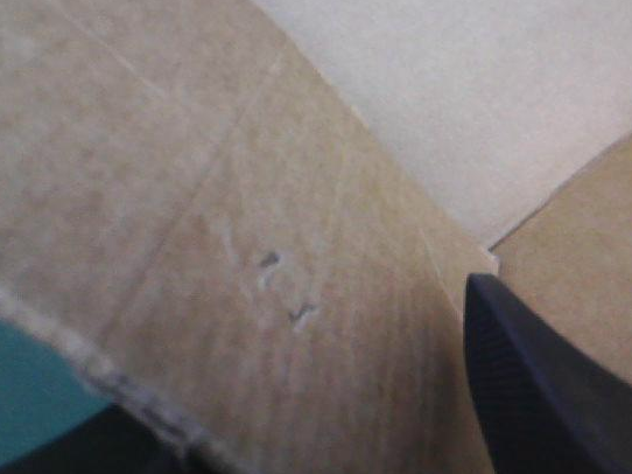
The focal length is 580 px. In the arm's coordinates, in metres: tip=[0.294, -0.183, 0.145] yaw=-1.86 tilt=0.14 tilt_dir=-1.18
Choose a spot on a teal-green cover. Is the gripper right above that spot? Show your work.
Teal-green cover: at (26, 404)
Where the gripper would land: (371, 321)
Error right in the picture ≈ -0.107 m
Error up in the picture ≈ -0.060 m
Picture right, in the arm's axes = (cos(yaw), sin(yaw)) = (cos(-1.86), sin(-1.86)) = (-0.285, -0.958)
Picture up, in the arm's axes = (-sin(yaw), cos(yaw)) = (0.958, -0.285)
Move = error right × picture right + error up × picture up = -0.107 × (-0.285, -0.958) + (-0.060) × (0.958, -0.285) = (-0.027, 0.120) m
Target = tip + move = (0.294, -0.183) + (-0.027, 0.120) = (0.267, -0.063) m
Length of the move = √((-0.027)² + 0.120²) = 0.123 m
Lined up (within 0.02 m)? 0.123 ≥ 0.02, so no
